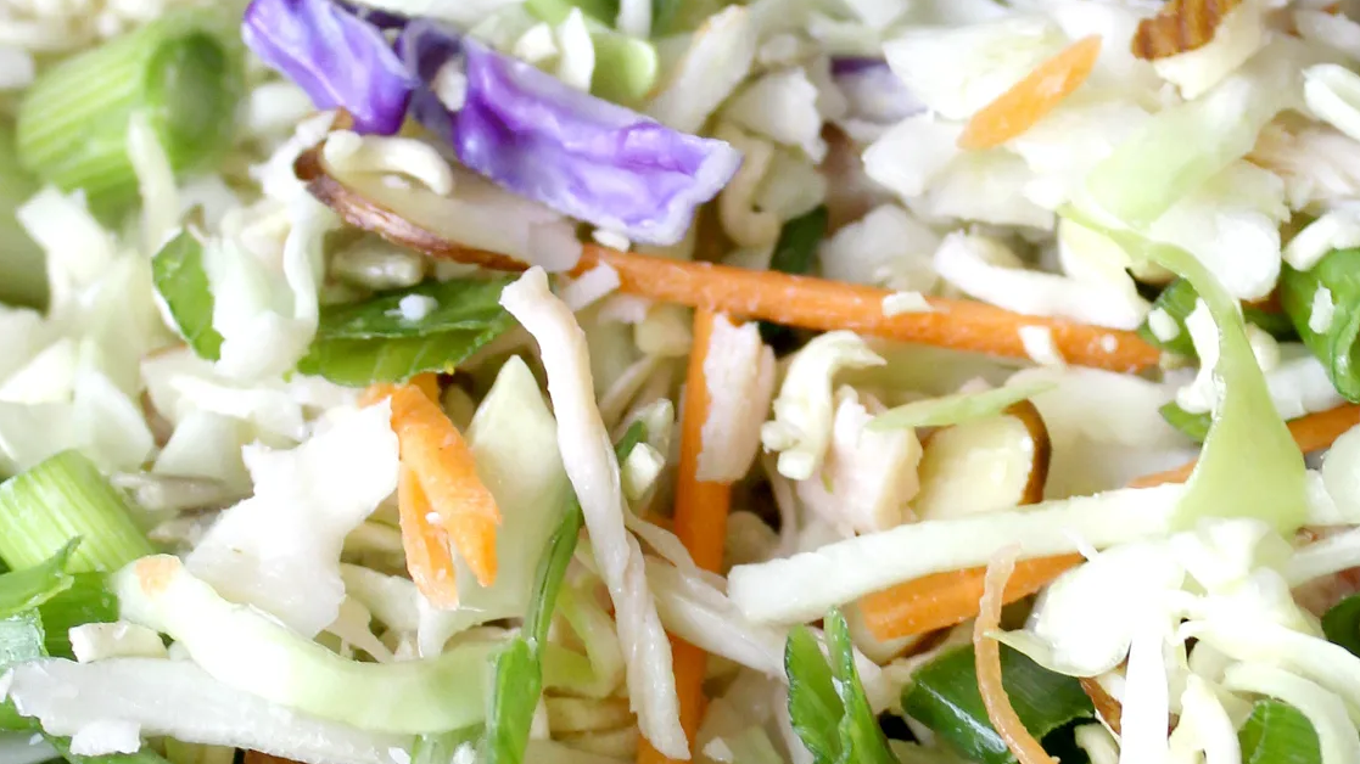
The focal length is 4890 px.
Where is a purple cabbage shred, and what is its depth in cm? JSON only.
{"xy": [487, 112], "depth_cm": 39.7}
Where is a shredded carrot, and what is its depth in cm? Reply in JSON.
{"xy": [874, 313], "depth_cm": 39.0}
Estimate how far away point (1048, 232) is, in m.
0.400
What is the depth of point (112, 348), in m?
0.405
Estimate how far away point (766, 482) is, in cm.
39.7
